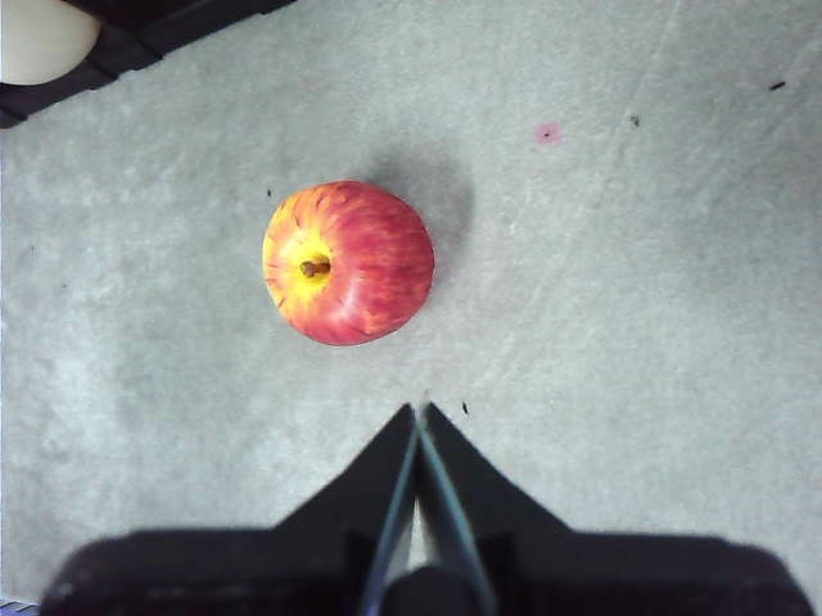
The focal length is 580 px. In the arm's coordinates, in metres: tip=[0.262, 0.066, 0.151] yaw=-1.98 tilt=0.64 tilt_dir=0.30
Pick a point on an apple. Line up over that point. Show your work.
Apple: pixel (348, 263)
Where the gripper would land: (555, 393)
Error right in the image ≈ -0.068 m
Error up in the image ≈ 0.052 m
Image right, in the arm's axes = (cos(yaw), sin(yaw)) = (cos(-1.98), sin(-1.98)) = (-0.398, -0.917)
Image up, in the arm's axes = (-sin(yaw), cos(yaw)) = (0.917, -0.398)
Move = error right × image right + error up × image up = -0.068 × (-0.398, -0.917) + 0.052 × (0.917, -0.398) = (0.075, 0.042) m
New position = tip + move = (0.262, 0.066) + (0.075, 0.042) = (0.337, 0.108) m
Length of the move = √(0.075² + 0.042²) = 0.086 m
Lined up already (within 0.02 m)? 0.086 ≥ 0.02, so no
